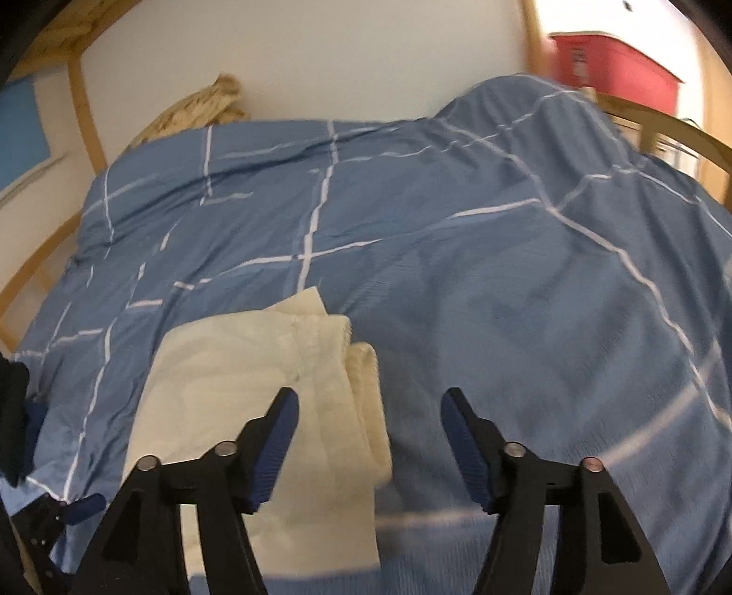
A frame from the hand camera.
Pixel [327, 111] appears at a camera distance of 33.0 inches.
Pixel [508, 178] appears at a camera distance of 14.2 inches.
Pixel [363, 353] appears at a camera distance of 6.3 inches.
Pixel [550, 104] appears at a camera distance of 17.5 inches.
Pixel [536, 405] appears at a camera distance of 5.7 inches.
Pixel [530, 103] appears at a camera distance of 19.3 inches.
